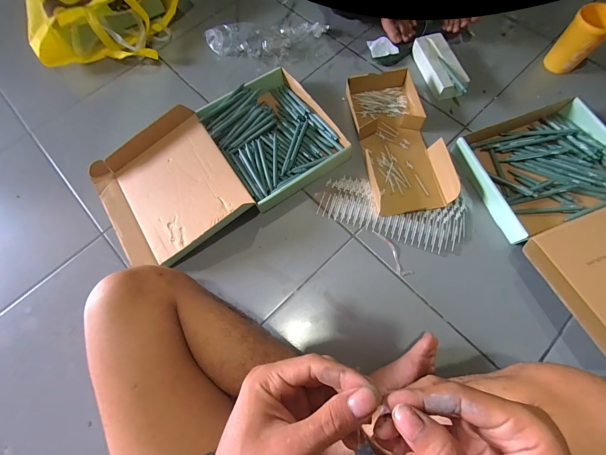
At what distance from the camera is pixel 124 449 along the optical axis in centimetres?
34.4

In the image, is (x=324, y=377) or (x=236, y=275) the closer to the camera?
(x=324, y=377)

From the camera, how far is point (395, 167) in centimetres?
65.7

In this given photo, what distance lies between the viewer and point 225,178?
620mm

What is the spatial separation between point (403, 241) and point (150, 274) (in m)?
0.479

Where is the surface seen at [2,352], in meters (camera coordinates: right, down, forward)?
(-0.622, 0.259, 0.579)

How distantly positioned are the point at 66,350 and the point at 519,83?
1.285 m

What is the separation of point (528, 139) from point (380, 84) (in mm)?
364

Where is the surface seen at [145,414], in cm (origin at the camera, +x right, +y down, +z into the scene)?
(-19.4, 23.1, 34.5)

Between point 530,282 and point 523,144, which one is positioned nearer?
point 530,282

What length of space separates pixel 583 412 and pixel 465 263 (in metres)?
0.320

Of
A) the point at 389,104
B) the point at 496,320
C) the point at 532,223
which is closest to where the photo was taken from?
the point at 496,320

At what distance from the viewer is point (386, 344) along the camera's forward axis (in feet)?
1.761

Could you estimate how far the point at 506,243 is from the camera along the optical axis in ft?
1.920

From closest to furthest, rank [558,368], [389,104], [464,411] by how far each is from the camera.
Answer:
[464,411] → [558,368] → [389,104]

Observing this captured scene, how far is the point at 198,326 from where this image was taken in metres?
0.404

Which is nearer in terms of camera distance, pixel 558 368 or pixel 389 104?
pixel 558 368

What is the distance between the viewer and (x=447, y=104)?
711 mm

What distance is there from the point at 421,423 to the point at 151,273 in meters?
0.379

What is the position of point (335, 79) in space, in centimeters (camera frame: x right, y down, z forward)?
(8.7, -40.2, 76.1)

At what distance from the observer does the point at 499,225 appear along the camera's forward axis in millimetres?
593

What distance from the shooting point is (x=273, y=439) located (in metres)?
0.173

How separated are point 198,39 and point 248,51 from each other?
10.69 inches
